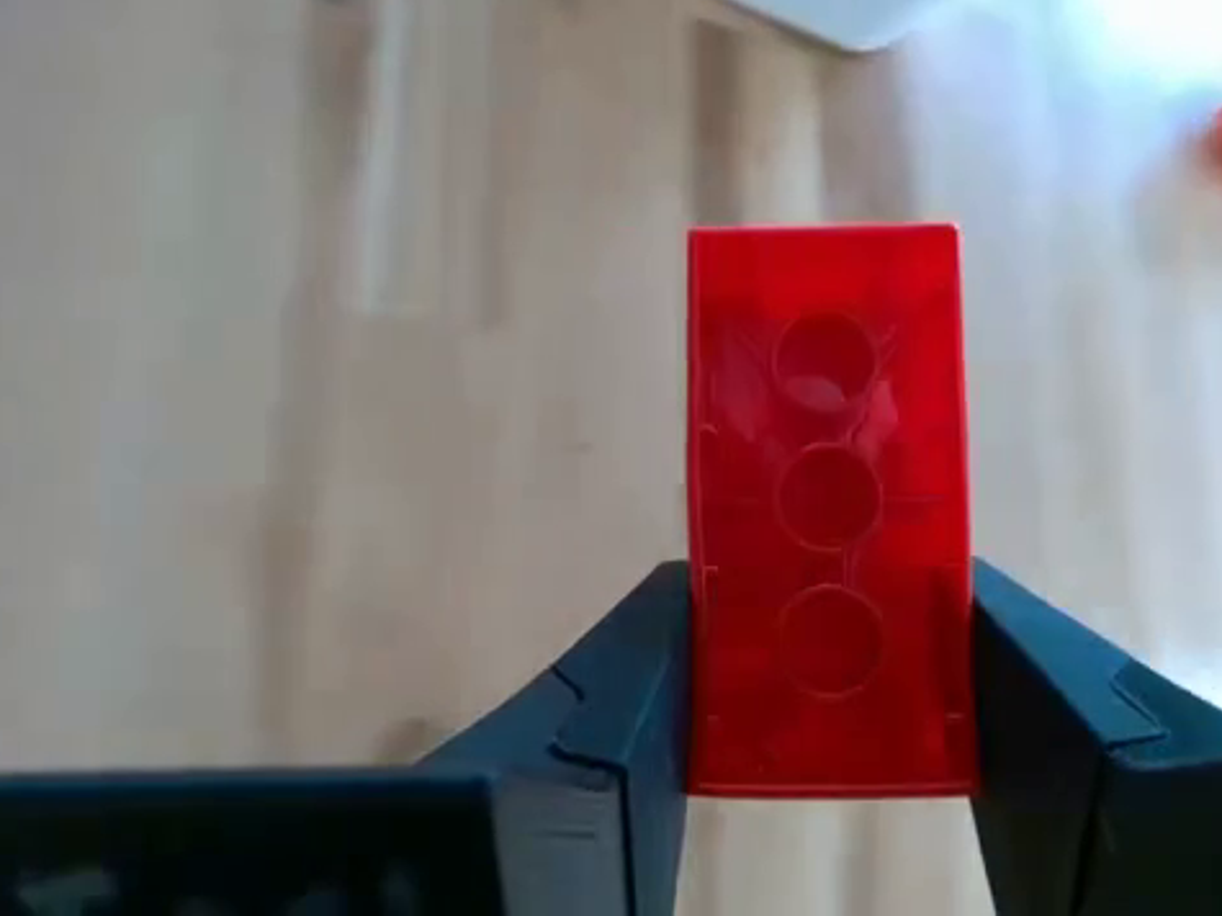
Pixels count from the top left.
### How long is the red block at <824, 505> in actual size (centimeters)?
6.4 centimeters

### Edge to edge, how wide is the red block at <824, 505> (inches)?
1.2 inches

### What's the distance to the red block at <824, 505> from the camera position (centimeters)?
9.3 centimeters

